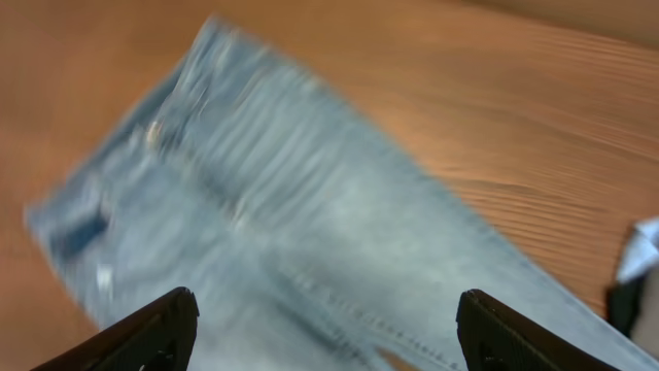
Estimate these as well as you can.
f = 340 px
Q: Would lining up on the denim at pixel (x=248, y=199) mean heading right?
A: no
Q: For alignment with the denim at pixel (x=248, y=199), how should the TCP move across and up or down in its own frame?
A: 10.6 centimetres to the left, then 13.3 centimetres down
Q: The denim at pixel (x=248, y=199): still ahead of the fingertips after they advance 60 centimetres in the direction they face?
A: no
